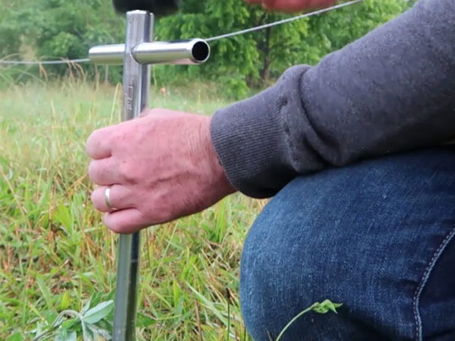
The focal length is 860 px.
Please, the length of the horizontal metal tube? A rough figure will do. about 10 cm
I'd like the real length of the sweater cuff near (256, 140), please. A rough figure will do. about 10 cm
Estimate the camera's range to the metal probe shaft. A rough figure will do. about 73 cm
